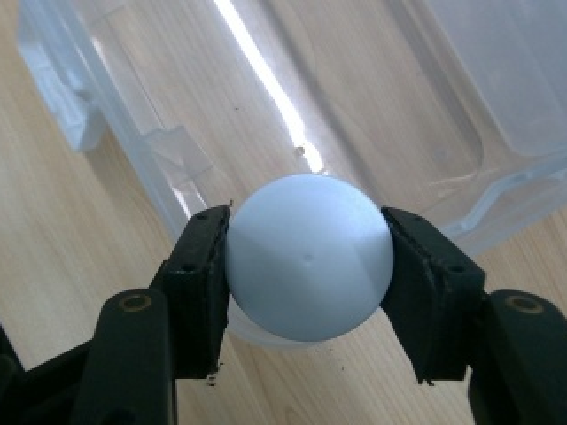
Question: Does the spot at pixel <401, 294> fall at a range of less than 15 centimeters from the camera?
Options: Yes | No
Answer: Yes

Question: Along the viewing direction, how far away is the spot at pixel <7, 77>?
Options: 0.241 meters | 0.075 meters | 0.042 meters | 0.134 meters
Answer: 0.241 meters

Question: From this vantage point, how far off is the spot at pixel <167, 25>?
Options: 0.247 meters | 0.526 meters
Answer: 0.247 meters

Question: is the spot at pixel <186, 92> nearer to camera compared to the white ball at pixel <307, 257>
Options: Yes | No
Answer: No

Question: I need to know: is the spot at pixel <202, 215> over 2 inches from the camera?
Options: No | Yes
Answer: Yes

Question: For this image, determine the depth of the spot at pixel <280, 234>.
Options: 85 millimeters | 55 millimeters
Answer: 85 millimeters

